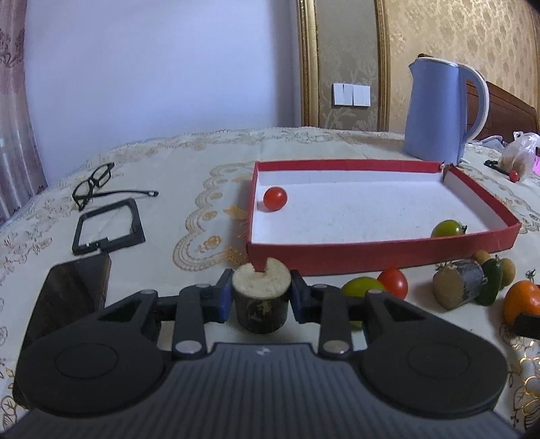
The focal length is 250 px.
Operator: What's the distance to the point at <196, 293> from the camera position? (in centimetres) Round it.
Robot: About 10 centimetres.
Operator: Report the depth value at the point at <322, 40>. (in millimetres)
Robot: About 775 millimetres.
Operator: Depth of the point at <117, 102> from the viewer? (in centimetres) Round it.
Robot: About 82 centimetres.
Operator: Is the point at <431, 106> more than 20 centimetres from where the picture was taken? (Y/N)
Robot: Y.
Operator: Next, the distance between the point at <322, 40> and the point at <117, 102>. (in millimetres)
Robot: About 840 millimetres.
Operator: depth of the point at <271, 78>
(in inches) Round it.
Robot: About 36 inches.
